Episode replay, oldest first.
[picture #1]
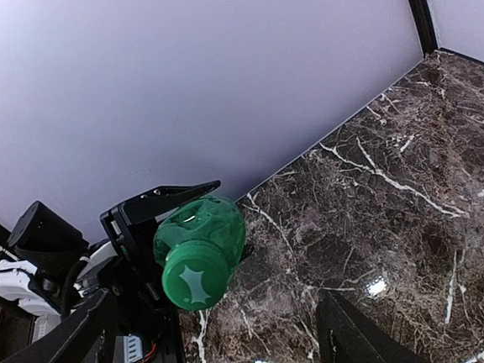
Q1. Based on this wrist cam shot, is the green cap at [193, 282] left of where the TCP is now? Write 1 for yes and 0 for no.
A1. 1

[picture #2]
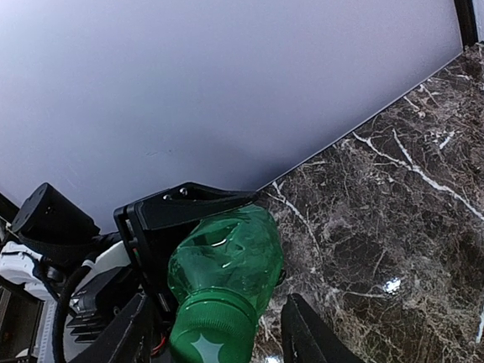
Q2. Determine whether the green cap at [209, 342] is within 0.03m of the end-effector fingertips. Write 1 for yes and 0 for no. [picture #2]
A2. 1

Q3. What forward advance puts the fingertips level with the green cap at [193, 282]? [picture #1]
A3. 0.021m.

